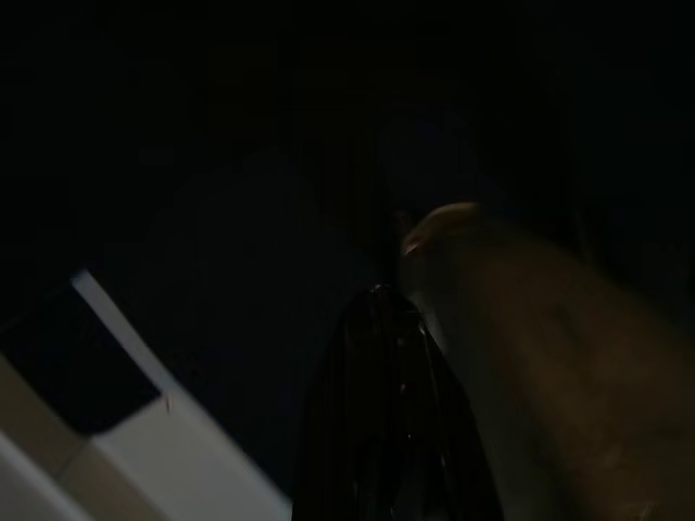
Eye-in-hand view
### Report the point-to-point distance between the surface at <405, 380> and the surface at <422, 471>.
Estimated: 1.4 cm.

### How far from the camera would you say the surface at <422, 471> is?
Roughly 6.9 cm from the viewpoint.

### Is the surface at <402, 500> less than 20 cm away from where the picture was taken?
Yes.

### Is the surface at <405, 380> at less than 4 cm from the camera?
No.

